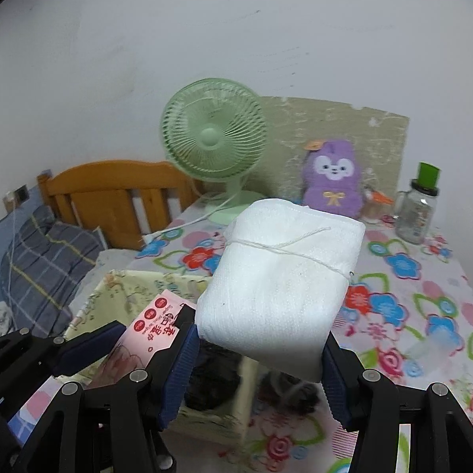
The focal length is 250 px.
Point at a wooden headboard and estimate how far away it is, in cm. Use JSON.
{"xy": [98, 188], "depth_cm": 76.5}
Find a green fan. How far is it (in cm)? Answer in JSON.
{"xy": [213, 122], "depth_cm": 37.7}
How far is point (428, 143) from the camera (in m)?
0.45
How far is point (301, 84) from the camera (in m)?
0.47
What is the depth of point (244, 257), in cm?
12.4
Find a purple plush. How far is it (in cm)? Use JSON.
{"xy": [332, 174], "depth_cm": 49.6}
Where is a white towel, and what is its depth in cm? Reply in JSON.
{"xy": [270, 306], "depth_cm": 10.9}
